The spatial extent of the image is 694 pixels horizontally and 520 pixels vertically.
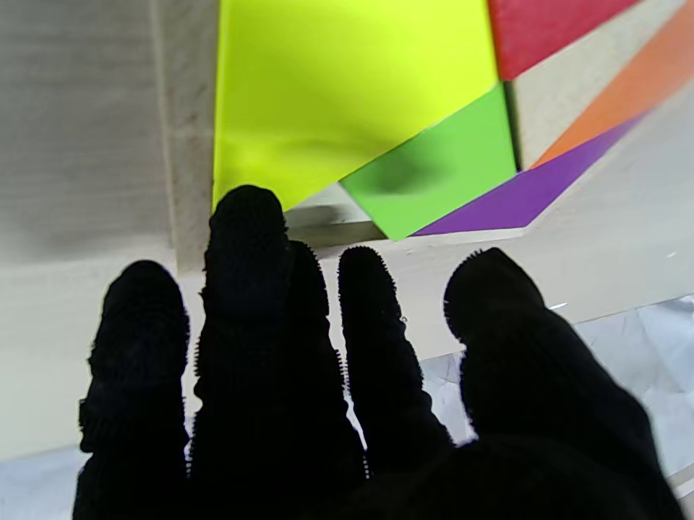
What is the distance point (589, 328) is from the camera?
75.4 centimetres

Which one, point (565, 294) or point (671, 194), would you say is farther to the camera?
point (565, 294)

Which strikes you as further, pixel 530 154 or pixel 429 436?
pixel 530 154

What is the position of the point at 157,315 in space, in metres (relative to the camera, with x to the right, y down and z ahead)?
(-0.037, 0.011, 0.076)

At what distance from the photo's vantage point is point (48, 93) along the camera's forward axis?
0.254ft

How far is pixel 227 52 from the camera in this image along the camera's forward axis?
70 millimetres

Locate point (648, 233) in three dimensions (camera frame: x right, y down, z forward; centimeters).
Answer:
(22.7, -2.0, 30.7)

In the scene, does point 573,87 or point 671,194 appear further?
point 671,194

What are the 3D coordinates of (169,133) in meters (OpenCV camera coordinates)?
(-0.037, -0.026, 0.081)

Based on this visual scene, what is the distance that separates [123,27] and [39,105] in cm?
2.6

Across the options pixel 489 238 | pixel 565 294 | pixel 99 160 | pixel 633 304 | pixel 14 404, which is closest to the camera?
pixel 99 160

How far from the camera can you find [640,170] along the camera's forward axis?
20.2 cm

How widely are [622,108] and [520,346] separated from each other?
100 millimetres

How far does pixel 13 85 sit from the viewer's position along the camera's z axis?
7.4 centimetres

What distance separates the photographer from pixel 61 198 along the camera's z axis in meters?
0.101

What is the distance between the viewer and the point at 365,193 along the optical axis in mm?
121

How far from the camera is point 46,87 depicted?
0.076 metres

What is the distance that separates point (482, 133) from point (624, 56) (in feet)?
0.123

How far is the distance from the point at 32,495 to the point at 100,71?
44.5cm

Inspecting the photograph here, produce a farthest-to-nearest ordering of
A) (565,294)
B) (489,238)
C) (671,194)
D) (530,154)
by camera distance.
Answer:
(565,294)
(671,194)
(489,238)
(530,154)

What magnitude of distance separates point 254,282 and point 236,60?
4.1 cm

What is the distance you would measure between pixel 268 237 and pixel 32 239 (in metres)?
0.081

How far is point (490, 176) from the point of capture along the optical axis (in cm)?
13.4
